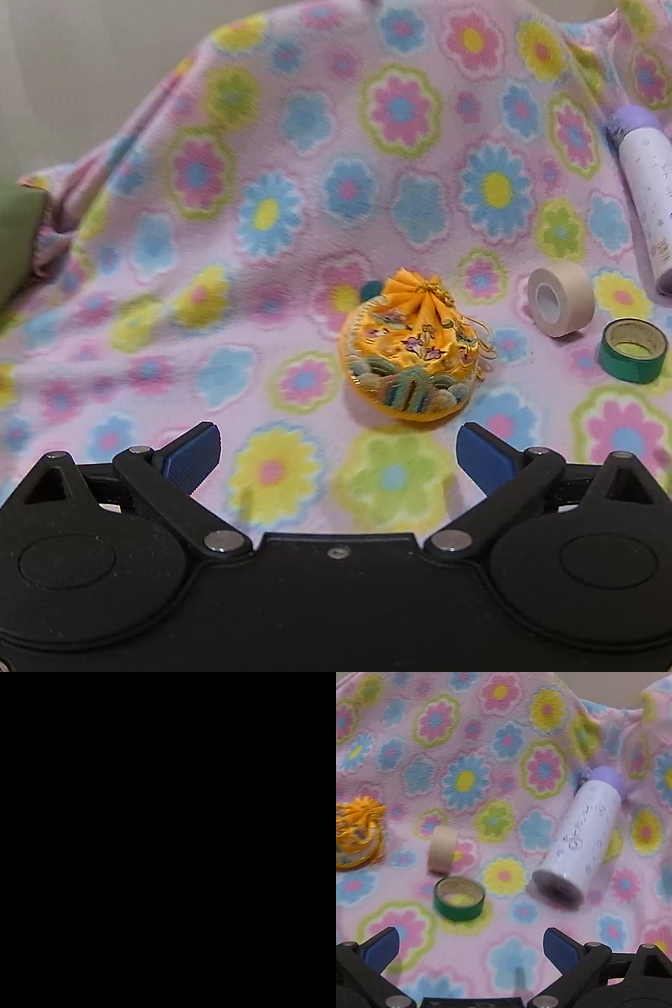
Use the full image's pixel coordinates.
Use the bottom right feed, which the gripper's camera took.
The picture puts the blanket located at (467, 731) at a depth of 11.2 inches.
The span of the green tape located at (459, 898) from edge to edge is 1.8 inches.
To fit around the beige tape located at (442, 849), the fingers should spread 1.0 inches.
